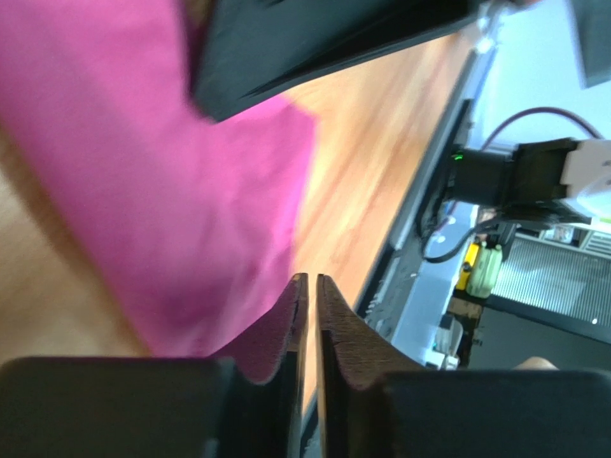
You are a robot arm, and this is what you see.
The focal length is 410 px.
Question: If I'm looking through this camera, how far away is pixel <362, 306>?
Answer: 0.350 meters

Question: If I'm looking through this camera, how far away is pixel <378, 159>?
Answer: 0.291 meters

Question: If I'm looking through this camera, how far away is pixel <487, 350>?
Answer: 3.894 meters

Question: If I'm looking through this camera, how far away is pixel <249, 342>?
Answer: 0.085 meters

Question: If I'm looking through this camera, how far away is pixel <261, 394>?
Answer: 0.043 meters

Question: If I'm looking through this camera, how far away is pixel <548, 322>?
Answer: 3.818 meters

